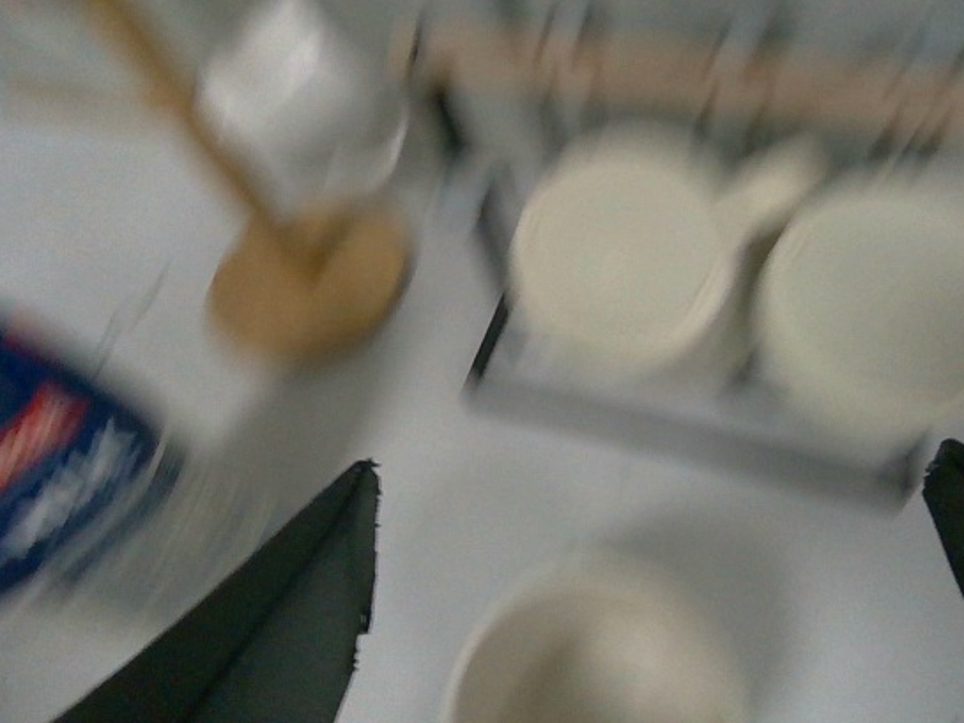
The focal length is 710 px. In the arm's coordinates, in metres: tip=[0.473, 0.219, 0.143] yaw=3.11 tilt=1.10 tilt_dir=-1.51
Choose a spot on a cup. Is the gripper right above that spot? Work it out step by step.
Cup: at (598, 642)
Going straight down, the gripper lands at: (680, 653)
Offset right in the picture ≈ -0.029 m
Offset up in the picture ≈ 0.001 m
Picture right, in the arm's axes = (cos(yaw), sin(yaw)) = (cos(3.11), sin(3.11)) = (-1.000, 0.032)
Picture up, in the arm's axes = (-sin(yaw), cos(yaw)) = (-0.032, -1.000)
Move = offset right × picture right + offset up × picture up = -0.029 × (-1.000, 0.032) + 0.001 × (-0.032, -1.000) = (0.029, -0.002) m
Goal = tip + move = (0.473, 0.219) + (0.029, -0.002) = (0.502, 0.217) m
Distance to move = √(0.029² + (-0.002)²) = 0.029 m
Lined up (within 0.02 m)? 0.029 ≥ 0.02, so no
